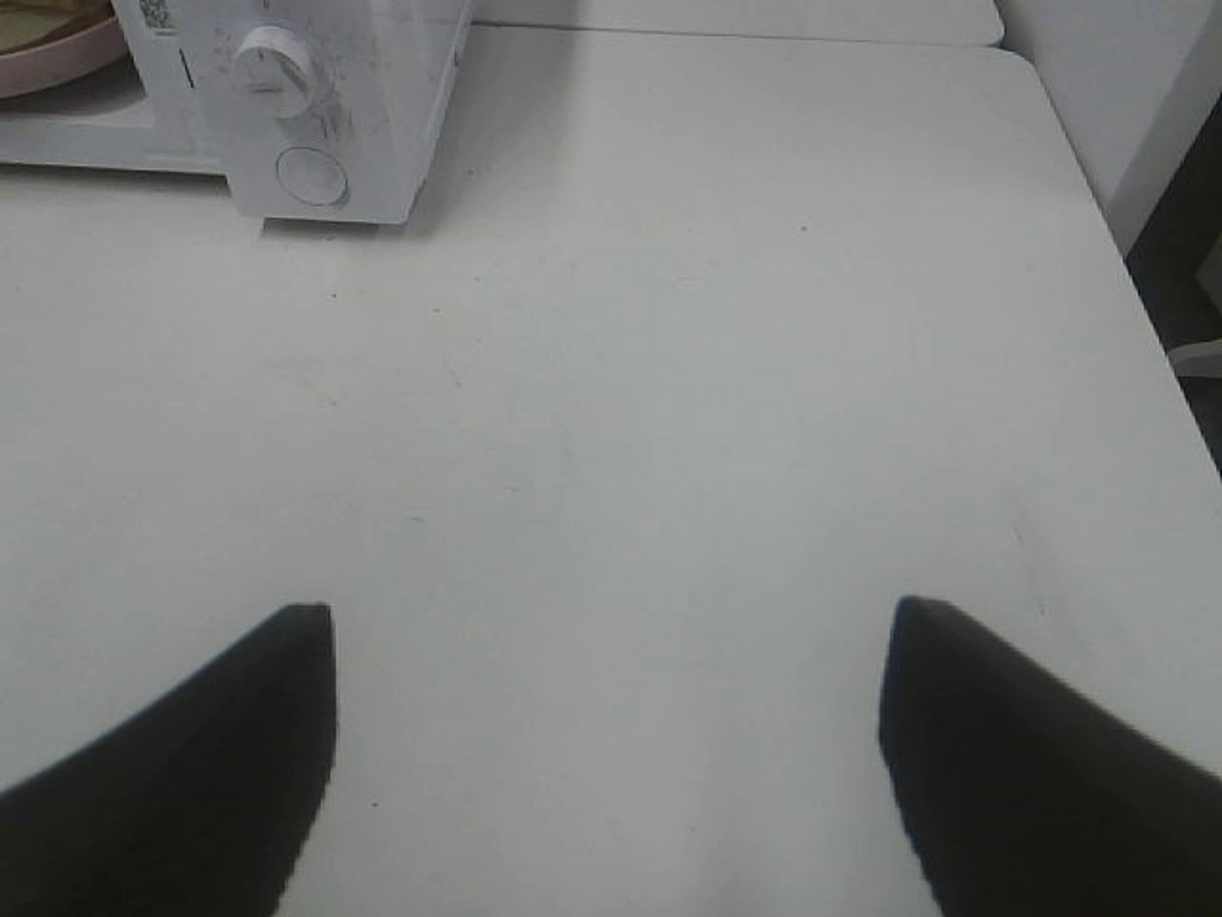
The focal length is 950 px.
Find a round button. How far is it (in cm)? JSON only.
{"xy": [312, 176], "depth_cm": 49.7}
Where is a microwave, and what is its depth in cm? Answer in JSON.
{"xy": [312, 104], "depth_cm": 45.4}
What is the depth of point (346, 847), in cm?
33.5
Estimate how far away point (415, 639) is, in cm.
38.4
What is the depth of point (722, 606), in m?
0.40
